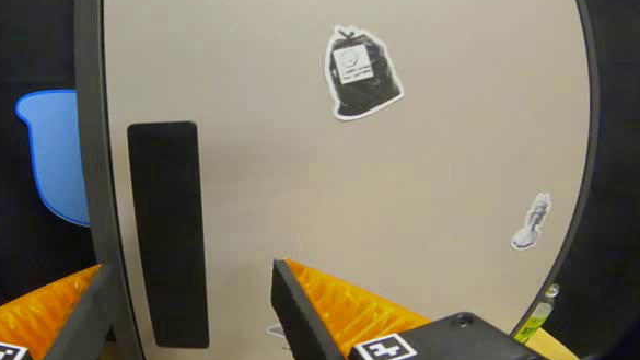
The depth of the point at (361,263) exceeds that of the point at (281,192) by 32 millimetres.
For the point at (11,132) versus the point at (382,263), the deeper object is the point at (11,132).
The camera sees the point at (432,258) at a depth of 269 millimetres.
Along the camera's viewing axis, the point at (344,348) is 98 millimetres out.
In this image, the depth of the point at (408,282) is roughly 267 millimetres.
